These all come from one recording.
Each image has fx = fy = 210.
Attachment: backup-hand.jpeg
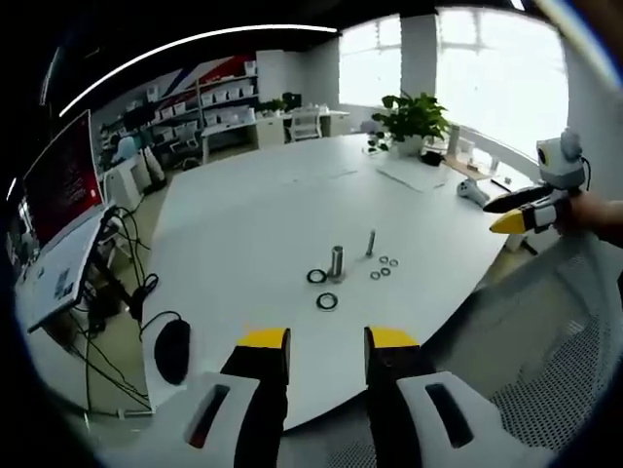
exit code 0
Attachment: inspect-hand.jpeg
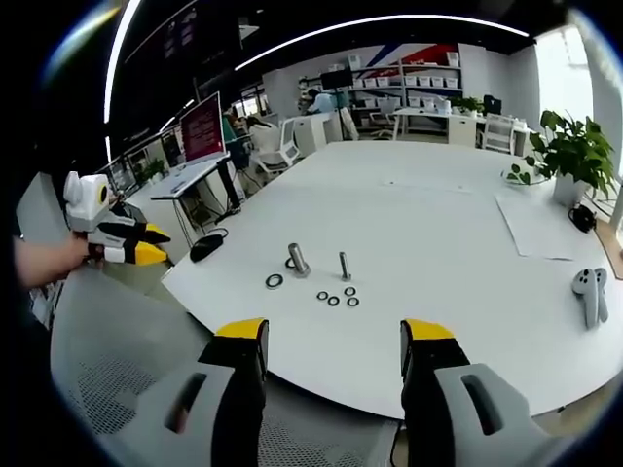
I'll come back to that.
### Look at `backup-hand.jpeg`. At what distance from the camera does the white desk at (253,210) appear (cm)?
55.9 cm

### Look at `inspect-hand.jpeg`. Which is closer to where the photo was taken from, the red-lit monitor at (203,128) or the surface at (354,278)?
The surface at (354,278)

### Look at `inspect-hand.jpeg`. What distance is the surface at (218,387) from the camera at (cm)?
4.7 cm

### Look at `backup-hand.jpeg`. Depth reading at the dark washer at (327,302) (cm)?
33.2 cm

